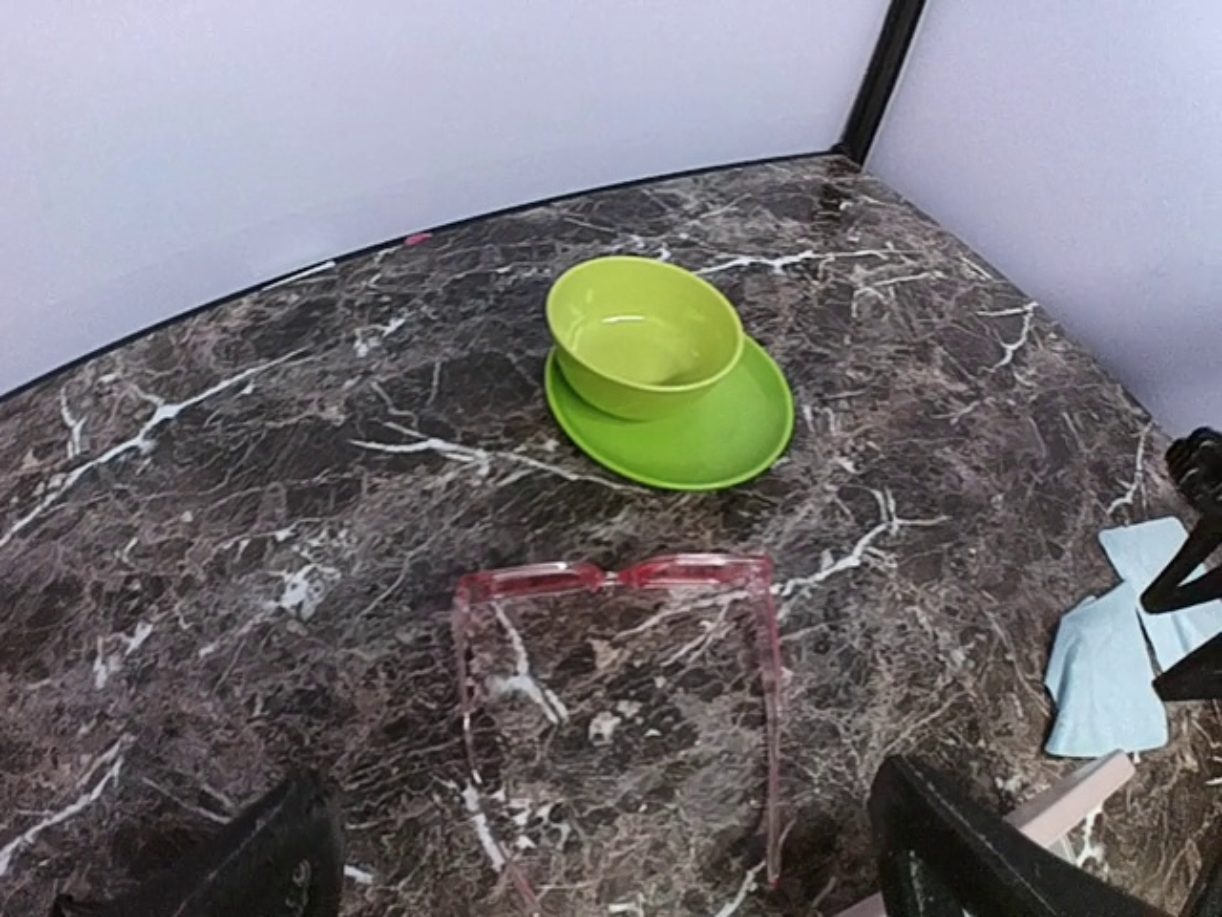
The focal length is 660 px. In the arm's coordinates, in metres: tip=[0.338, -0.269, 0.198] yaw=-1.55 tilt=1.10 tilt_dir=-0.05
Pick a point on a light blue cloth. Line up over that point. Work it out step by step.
Light blue cloth: at (1110, 707)
Where the gripper would land: (544, 871)
Error right in the image ~ 0.343 m
Error up in the image ~ 0.053 m
Image right, in the arm's axes = (cos(yaw), sin(yaw)) = (cos(-1.55), sin(-1.55)) = (0.021, -1.000)
Image up, in the arm's axes = (-sin(yaw), cos(yaw)) = (1.000, 0.021)
Move = error right * image right + error up * image up = 0.343 * (0.021, -1.000) + 0.053 * (1.000, 0.021) = (0.060, -0.342) m
New position = tip + move = (0.338, -0.269) + (0.060, -0.342) = (0.398, -0.611) m
Length of the move = sqrt(0.060**2 + (-0.342)**2) = 0.347 m
Lined up to begin with (within 0.02 m)? 0.347 >= 0.02, so no
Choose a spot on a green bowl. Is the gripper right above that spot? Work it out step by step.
Green bowl: at (646, 335)
Where the gripper would land: (544, 871)
Error right in the image ~ 0.051 m
Error up in the image ~ 0.304 m
Image right, in the arm's axes = (cos(yaw), sin(yaw)) = (cos(-1.55), sin(-1.55)) = (0.021, -1.000)
Image up, in the arm's axes = (-sin(yaw), cos(yaw)) = (1.000, 0.021)
Move = error right * image right + error up * image up = 0.051 * (0.021, -1.000) + 0.304 * (1.000, 0.021) = (0.305, -0.045) m
New position = tip + move = (0.338, -0.269) + (0.305, -0.045) = (0.643, -0.314) m
Length of the move = sqrt(0.305**2 + (-0.045)**2) = 0.308 m
Lined up (within 0.02 m)? 0.308 >= 0.02, so no
